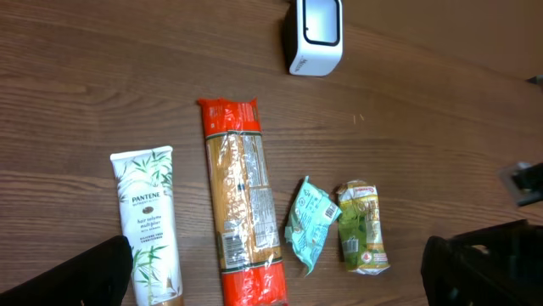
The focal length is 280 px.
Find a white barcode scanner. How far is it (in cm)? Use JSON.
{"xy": [314, 19], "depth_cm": 45.3}
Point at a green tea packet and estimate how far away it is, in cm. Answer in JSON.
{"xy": [366, 260], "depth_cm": 38.9}
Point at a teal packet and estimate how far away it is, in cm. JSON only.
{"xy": [316, 212], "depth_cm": 41.6}
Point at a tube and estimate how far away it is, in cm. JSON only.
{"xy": [142, 167], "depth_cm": 35.4}
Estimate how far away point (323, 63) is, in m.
0.486
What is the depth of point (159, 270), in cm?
31.0
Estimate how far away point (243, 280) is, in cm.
34.8
